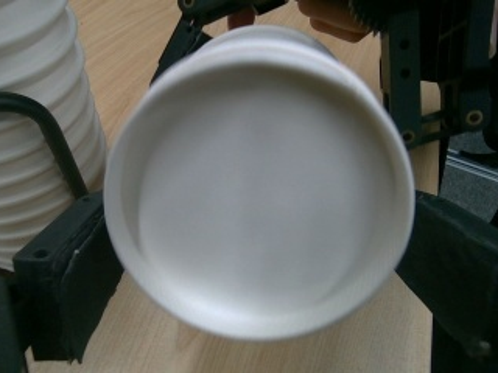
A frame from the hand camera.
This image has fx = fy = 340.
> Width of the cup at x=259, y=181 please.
Approx. 5.5 centimetres
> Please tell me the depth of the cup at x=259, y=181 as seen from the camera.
Approx. 6.1 centimetres
